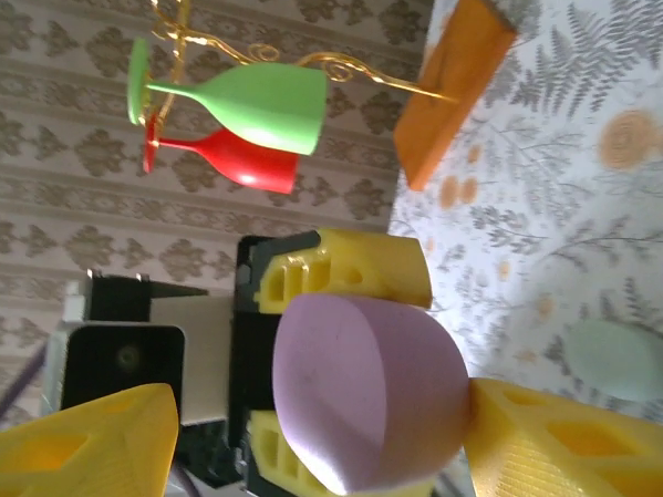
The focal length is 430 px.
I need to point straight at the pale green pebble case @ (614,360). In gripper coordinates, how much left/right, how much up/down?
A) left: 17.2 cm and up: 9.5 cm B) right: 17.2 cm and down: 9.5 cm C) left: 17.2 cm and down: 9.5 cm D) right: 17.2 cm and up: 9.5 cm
B
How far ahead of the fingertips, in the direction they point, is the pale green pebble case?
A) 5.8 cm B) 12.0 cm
B
